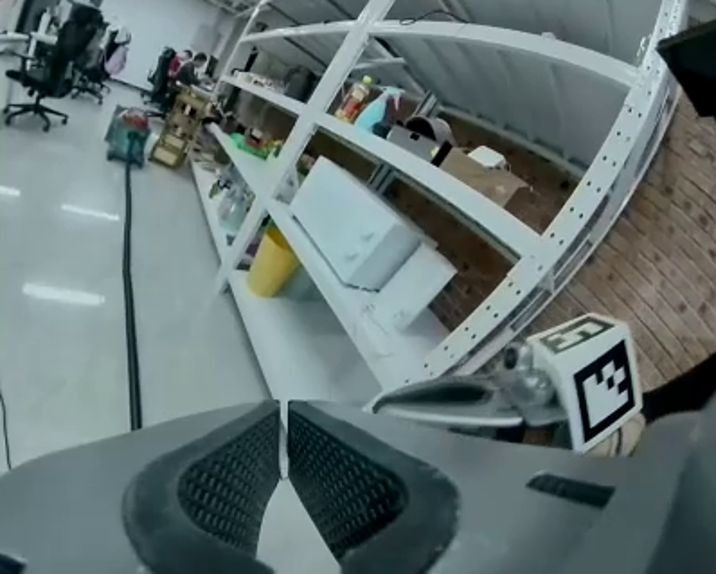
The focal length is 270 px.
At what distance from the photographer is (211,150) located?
7.166ft

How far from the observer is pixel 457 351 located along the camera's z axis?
60.4 cm

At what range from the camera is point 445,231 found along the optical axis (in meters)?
1.359

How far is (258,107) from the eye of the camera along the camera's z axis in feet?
9.197

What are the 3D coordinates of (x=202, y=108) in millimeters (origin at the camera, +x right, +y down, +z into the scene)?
(-1349, -1666, 1920)

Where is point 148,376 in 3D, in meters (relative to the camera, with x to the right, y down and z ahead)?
(-0.741, 0.351, 0.779)

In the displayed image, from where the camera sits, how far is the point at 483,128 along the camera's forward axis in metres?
1.228

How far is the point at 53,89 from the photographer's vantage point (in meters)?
0.992

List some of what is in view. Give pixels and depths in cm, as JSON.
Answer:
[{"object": "hose", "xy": [128, 295], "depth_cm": 91.0}, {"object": "small machine", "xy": [128, 134], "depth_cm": 151.0}]

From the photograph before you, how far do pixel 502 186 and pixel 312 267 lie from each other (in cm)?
61.2

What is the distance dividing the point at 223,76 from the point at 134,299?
2.396 metres

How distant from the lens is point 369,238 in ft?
2.744

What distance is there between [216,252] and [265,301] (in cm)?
64.1

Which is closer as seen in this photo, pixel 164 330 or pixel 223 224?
pixel 164 330

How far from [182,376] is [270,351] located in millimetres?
371

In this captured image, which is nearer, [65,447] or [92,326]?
[65,447]

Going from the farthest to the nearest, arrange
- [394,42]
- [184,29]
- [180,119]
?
[184,29]
[180,119]
[394,42]

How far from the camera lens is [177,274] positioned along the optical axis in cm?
123.2
